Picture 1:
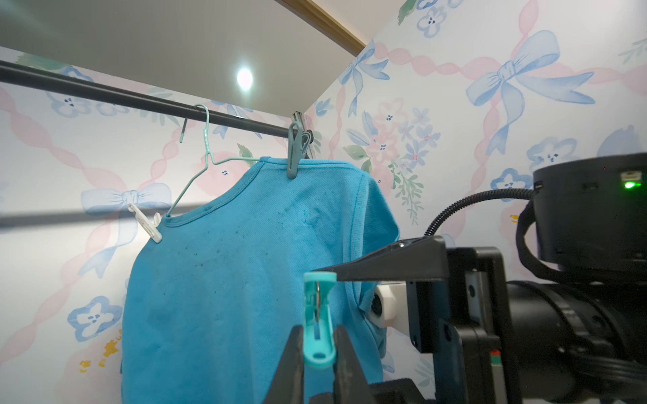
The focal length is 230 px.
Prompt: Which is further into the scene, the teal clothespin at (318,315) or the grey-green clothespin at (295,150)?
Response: the grey-green clothespin

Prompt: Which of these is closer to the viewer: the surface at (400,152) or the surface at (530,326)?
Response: the surface at (530,326)

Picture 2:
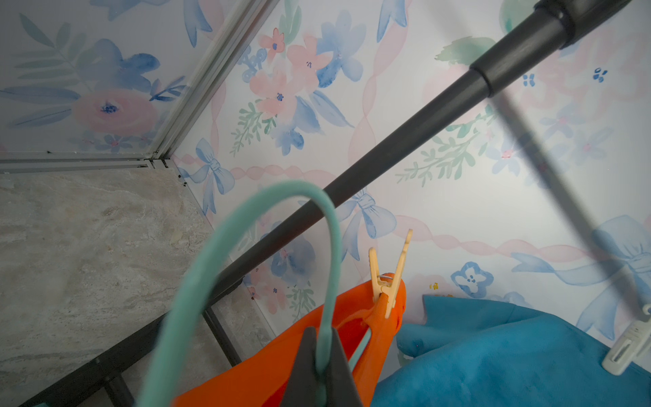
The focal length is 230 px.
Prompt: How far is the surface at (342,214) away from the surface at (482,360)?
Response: 299 mm

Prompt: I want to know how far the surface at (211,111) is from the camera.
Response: 539 mm

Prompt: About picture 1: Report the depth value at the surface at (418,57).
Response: 572 mm

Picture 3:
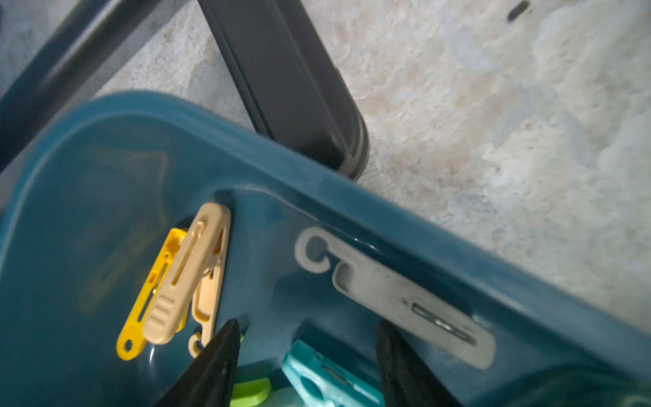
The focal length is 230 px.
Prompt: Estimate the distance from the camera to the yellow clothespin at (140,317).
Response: 105 mm

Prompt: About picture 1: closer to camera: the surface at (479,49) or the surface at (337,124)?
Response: the surface at (479,49)

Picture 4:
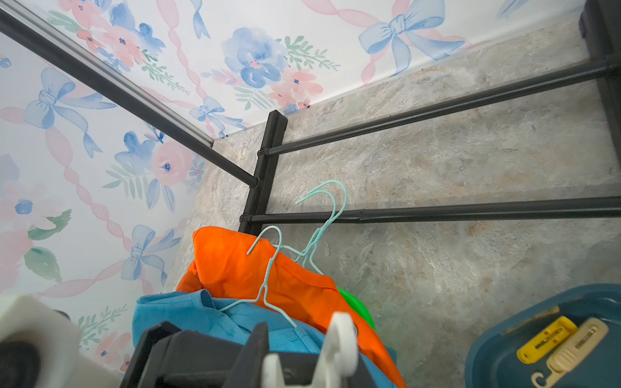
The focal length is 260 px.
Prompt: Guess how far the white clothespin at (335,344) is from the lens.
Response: 72 mm

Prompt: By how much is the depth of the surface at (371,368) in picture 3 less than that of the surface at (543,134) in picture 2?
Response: 234 mm

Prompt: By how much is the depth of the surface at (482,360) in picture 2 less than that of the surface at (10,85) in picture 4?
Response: 252 mm

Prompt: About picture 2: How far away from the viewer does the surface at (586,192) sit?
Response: 329 mm

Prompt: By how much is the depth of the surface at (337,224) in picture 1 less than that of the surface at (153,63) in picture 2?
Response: 170 mm

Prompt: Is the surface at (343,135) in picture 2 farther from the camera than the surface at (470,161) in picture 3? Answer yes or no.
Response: yes

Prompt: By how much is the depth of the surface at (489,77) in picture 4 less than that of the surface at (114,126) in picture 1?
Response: 90 mm

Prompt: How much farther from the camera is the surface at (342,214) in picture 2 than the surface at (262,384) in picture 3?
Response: 364 mm

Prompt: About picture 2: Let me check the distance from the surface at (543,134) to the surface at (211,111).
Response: 630 mm

